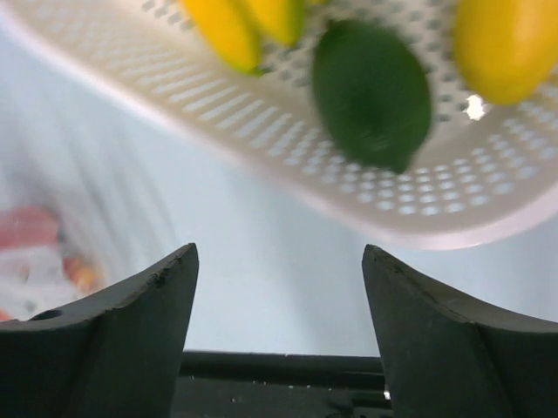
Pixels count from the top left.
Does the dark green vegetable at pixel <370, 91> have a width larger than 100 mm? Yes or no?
No
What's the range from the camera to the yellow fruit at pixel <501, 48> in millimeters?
Approximately 160 mm
